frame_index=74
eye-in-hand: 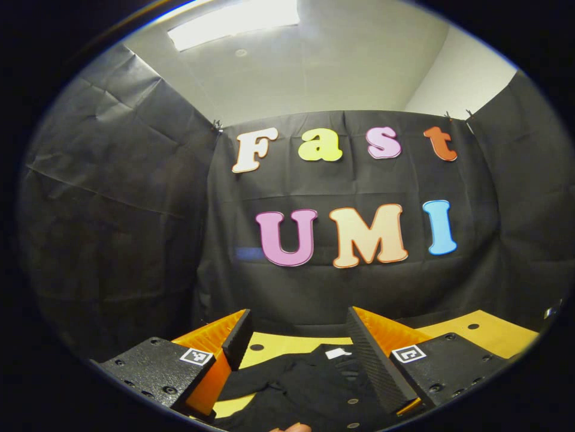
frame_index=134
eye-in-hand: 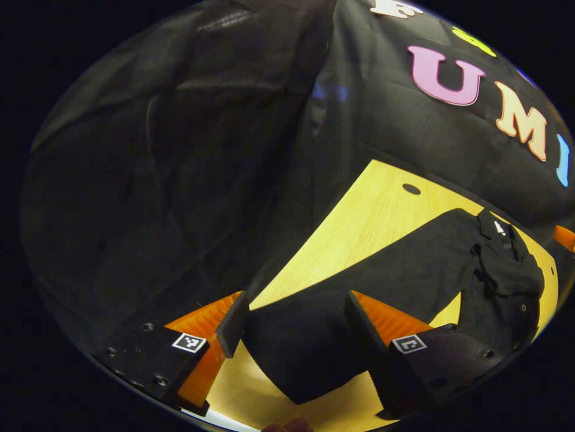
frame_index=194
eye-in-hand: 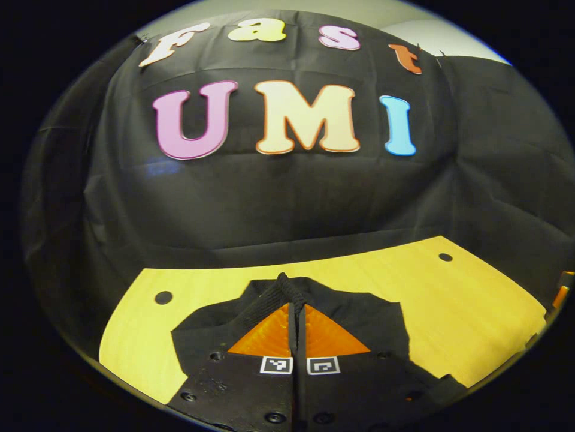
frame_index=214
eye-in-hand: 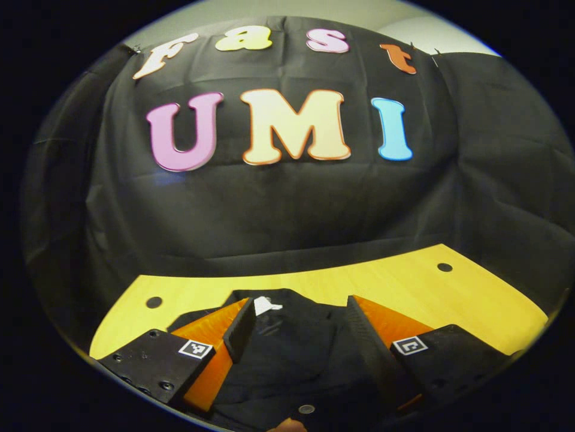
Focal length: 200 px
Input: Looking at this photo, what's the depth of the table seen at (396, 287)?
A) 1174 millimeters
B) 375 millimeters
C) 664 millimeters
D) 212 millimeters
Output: B
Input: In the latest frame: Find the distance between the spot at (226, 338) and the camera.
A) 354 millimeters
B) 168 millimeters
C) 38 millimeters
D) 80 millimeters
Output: D
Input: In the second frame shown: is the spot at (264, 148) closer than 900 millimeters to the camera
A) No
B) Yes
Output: B
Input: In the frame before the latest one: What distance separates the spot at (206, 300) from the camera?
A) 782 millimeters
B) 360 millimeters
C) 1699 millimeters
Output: B
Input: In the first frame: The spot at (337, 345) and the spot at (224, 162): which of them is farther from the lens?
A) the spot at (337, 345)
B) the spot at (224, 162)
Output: B
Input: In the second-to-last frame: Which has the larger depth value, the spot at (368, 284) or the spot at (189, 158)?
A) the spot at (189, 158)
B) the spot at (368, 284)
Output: A
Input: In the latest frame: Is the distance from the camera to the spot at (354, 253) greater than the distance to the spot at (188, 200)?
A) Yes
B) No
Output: A
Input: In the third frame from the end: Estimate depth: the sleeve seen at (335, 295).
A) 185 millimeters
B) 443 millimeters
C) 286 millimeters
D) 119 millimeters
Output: A
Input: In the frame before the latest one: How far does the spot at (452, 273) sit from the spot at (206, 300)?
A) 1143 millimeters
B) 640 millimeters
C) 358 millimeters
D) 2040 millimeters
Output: B
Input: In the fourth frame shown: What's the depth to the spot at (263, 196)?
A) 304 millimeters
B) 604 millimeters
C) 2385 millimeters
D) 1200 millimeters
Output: B
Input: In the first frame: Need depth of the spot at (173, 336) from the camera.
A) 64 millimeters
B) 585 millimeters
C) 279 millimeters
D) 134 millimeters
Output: B
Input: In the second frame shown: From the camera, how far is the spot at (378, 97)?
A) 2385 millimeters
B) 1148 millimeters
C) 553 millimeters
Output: C
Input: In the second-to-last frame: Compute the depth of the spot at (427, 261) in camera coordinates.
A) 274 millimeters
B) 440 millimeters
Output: B
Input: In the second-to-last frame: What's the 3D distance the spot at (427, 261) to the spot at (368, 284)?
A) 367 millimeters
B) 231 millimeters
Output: B
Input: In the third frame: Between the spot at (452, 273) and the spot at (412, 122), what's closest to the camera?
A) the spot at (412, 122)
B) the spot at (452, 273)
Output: B
